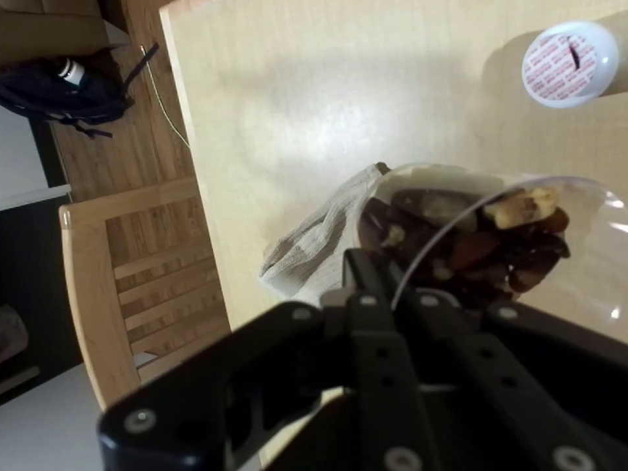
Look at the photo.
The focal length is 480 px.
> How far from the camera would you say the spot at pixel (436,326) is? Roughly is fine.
12 cm.
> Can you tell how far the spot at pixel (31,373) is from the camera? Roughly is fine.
353 cm.
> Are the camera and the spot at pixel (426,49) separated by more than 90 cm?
No.
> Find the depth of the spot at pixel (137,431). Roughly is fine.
8 cm.
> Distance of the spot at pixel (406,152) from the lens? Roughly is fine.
45 cm.
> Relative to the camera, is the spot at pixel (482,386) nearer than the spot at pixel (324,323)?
Yes.
